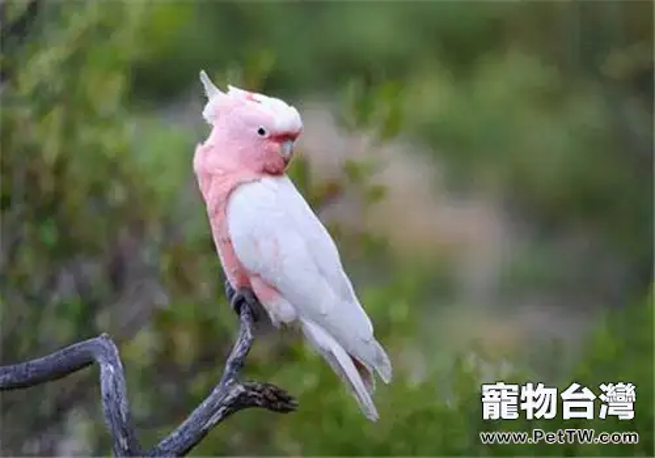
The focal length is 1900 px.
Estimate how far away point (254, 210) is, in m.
1.740
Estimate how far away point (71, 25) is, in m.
2.211
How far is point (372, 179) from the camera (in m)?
2.295
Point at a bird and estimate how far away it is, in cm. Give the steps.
Pixel: (282, 236)
Edges: (201, 71), (374, 419)
Size in the image = √((374 - 201)² + (419 - 71)²) = 389 px
True size ≈ 36.0 cm
Distance from the camera = focal length × true size / size in the image = 1900 × 36.0 / 389 = 175.8 cm
